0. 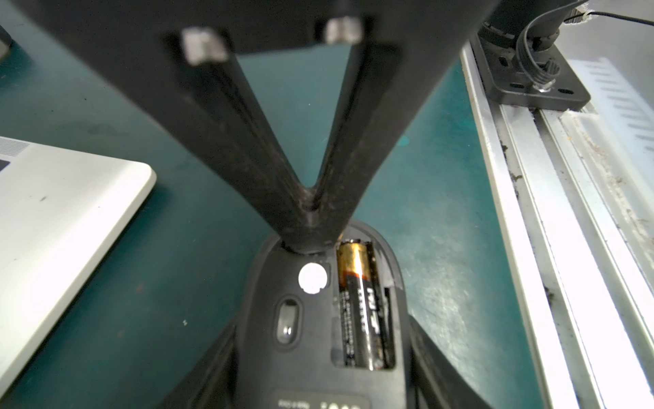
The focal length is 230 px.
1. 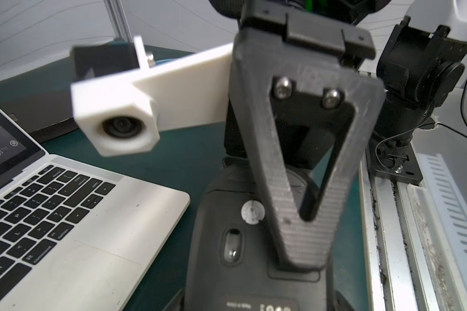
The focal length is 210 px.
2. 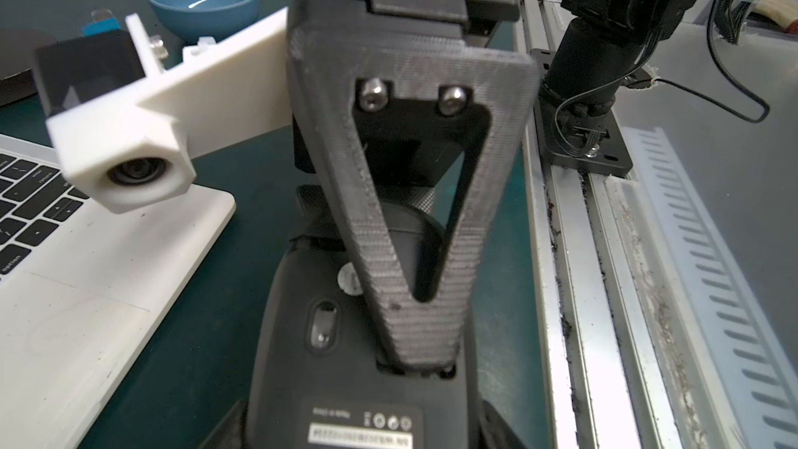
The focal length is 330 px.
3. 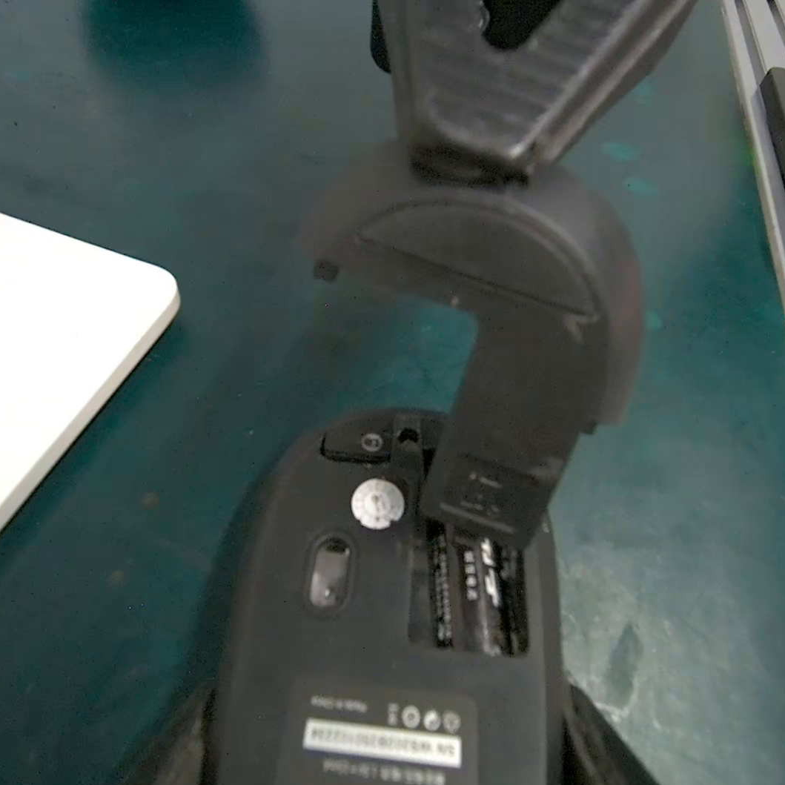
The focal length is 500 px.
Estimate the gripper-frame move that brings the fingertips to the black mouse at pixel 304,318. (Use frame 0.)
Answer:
0.006m to the left / 0.025m up / 0.015m back
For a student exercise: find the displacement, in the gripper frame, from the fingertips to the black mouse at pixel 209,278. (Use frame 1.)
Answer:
0.018m to the left / 0.024m up / 0.008m back
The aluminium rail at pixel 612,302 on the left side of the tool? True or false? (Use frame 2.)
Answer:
False
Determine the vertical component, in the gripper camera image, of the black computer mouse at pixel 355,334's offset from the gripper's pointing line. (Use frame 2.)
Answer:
0.030m up
